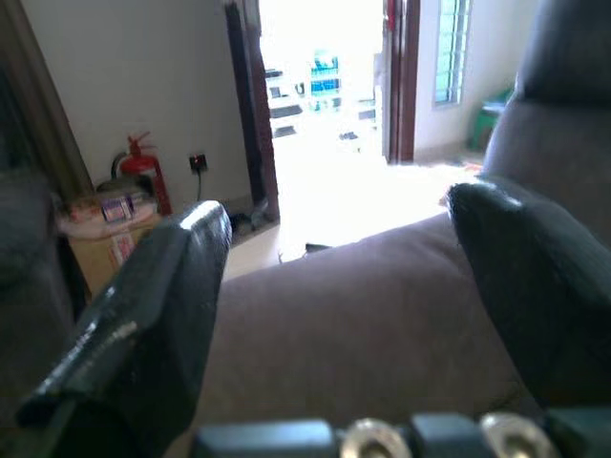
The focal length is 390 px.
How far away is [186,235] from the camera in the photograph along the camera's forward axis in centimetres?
7.3

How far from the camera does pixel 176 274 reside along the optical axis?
0.211ft

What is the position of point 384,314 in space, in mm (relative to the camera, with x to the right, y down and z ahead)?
(93, 103, 442)

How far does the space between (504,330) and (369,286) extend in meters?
0.396

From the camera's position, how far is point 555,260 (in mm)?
64

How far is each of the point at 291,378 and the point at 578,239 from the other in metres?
0.350

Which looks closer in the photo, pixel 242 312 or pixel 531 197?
pixel 531 197

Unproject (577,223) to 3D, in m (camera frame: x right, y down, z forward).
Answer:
(0.051, 0.000, 0.070)

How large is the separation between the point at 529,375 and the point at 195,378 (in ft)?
0.210

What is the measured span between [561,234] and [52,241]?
1032 mm

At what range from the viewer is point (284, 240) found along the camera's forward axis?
3.302ft

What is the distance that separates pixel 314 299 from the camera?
0.449 meters

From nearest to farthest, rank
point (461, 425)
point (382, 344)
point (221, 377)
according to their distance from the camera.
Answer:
point (461, 425) < point (221, 377) < point (382, 344)

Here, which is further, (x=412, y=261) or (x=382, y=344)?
(x=412, y=261)

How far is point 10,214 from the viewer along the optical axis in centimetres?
80.8

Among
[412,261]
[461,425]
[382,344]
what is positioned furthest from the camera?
[412,261]

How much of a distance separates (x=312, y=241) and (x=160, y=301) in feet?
3.048

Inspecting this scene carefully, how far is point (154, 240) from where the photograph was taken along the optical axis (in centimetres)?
7.1

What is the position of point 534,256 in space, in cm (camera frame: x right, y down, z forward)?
(4.2, 0.5, 6.8)

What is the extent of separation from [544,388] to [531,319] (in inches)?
0.50

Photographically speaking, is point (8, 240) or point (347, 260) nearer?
point (347, 260)

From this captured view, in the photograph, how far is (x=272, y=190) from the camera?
3.519 ft

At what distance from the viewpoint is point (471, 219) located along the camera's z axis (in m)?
0.092
